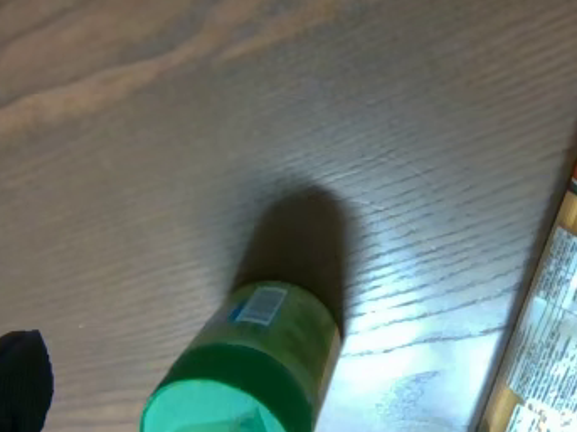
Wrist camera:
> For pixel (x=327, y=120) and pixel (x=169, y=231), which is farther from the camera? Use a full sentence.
Given pixel (x=327, y=120) and pixel (x=169, y=231), the farther one from the lens is pixel (x=169, y=231).
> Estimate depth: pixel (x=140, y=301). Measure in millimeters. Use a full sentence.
Pixel (x=140, y=301) is at a depth of 319mm.
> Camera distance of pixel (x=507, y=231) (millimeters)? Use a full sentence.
From where the picture was taken, pixel (x=507, y=231) is about 240mm away.
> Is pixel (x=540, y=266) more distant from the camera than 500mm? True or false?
false
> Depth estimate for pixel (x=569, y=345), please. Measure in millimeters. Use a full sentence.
From the look of it, pixel (x=569, y=345) is 220mm from the camera.
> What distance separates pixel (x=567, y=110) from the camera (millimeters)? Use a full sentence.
In camera coordinates, pixel (x=567, y=110) has a depth of 214mm.
